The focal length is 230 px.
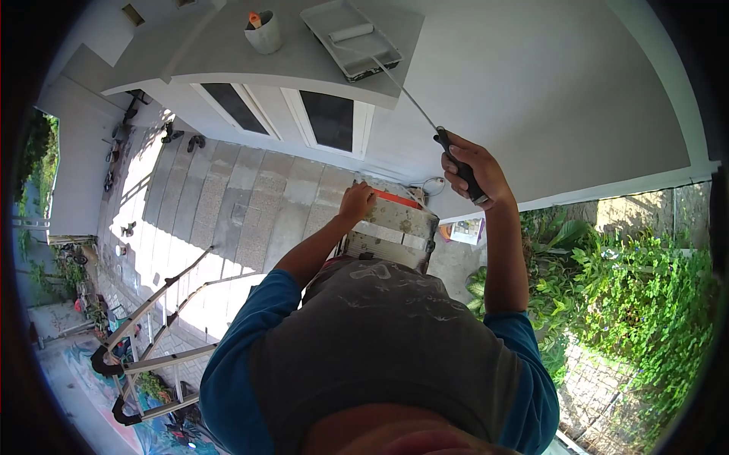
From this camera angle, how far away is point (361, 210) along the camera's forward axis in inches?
25.94

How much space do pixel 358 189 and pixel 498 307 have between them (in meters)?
0.49

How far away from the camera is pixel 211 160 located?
2484 mm

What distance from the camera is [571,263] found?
5.568 ft

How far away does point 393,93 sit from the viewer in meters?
0.52

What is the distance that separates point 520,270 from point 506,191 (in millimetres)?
152

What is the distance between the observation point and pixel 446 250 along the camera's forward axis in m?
2.69

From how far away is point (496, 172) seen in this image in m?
0.31

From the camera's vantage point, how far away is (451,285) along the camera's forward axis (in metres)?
2.64

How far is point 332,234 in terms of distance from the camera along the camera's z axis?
0.61m

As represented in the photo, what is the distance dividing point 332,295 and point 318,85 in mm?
522

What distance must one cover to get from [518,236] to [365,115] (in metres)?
1.29

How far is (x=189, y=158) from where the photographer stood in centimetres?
241.0

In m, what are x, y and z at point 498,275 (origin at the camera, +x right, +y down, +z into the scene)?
(0.241, 0.094, 0.387)

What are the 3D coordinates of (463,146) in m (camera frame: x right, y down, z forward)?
(0.148, -0.126, 0.338)

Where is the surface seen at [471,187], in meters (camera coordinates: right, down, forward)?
(0.158, -0.060, 0.339)
